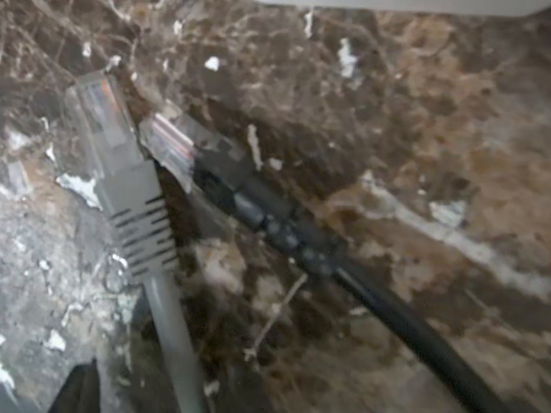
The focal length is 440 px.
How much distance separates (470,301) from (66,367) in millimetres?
92

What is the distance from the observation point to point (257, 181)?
8.7 centimetres

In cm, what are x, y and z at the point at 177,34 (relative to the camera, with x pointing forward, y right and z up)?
(9.7, -2.2, 3.7)

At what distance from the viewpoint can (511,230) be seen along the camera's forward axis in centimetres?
10.7

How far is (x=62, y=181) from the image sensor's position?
0.327 ft

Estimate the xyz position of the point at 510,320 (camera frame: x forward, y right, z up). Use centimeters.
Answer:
(11.0, 4.6, -2.1)

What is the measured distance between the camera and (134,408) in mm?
108

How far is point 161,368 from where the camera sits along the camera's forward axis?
107mm

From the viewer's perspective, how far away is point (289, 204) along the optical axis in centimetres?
8.6

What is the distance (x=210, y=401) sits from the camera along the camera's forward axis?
10.8cm

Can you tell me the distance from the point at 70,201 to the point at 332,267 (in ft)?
0.201

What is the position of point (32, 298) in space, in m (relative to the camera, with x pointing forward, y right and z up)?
(0.103, -0.060, -0.022)

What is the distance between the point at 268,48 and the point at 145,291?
6.1cm

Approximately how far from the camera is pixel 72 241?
10.2 cm

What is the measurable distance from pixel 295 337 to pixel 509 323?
0.140 feet

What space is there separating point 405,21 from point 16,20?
91 millimetres

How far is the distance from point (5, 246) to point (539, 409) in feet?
0.399

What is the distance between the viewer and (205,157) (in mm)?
87
